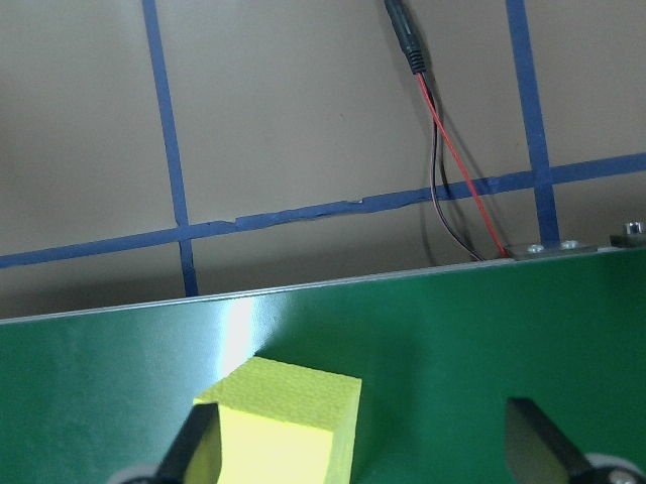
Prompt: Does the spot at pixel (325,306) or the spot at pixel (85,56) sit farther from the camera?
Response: The spot at pixel (85,56)

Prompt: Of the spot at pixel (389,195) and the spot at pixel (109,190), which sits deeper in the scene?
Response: The spot at pixel (109,190)

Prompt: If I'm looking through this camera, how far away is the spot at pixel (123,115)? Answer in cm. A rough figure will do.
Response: 34 centimeters

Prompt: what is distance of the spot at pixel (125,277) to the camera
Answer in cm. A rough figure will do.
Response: 35 centimeters

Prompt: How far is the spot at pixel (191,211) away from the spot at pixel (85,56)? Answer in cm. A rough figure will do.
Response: 14 centimeters

